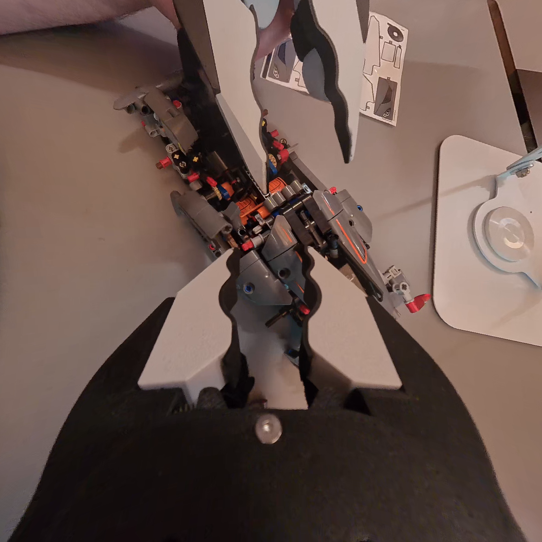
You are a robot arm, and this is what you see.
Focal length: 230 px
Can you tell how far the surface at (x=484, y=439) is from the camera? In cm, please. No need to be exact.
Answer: Approximately 22 centimetres.
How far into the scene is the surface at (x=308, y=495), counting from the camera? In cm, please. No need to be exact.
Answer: Maybe 4 centimetres.
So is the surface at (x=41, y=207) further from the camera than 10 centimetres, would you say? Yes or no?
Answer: yes
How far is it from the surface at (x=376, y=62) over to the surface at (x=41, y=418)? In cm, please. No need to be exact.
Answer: Estimated: 47 centimetres.
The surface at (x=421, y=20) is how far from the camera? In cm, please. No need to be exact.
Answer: 30 centimetres from the camera.
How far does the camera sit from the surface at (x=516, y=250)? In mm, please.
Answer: I'd estimate 247 millimetres.
